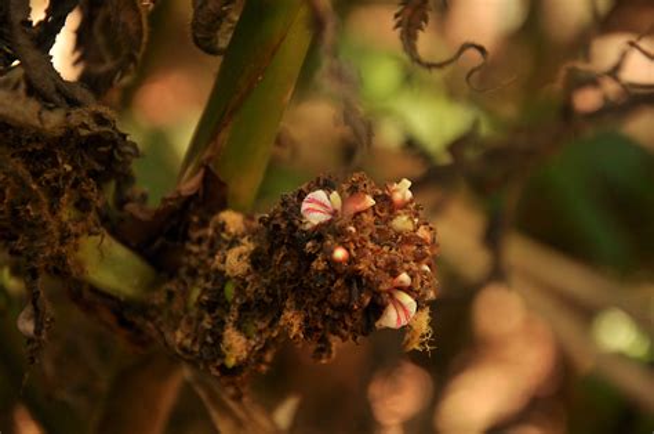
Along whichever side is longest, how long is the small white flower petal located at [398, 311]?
12 millimeters.

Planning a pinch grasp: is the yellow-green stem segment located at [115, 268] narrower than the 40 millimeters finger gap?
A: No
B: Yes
B

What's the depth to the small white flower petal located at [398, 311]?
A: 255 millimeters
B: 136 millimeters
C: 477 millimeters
C

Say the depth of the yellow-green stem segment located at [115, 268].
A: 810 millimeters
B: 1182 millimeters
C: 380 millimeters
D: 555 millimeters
D

